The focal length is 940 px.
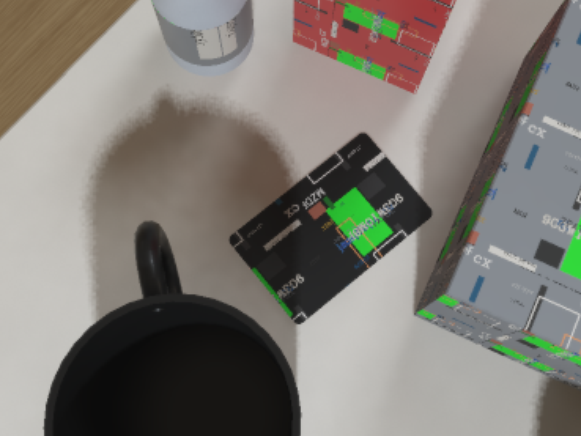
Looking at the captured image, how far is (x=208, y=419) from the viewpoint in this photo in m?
0.43

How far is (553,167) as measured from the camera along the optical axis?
364 millimetres

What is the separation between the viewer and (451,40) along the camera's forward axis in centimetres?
47.1

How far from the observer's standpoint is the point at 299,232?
451 millimetres

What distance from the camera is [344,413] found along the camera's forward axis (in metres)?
0.44

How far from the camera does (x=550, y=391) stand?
0.44m

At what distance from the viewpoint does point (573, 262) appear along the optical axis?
357mm
